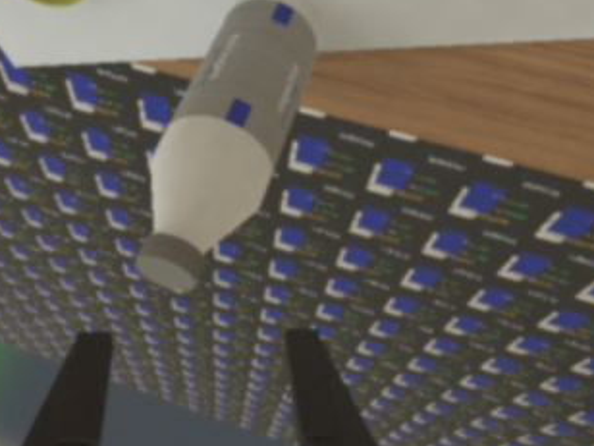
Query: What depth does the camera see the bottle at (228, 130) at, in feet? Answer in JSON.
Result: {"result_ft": 0.9}
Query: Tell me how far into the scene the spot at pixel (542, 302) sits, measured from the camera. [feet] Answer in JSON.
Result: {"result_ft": 5.8}
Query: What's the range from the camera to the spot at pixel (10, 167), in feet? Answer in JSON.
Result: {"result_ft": 6.5}
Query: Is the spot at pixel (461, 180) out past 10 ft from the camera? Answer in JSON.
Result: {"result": false}
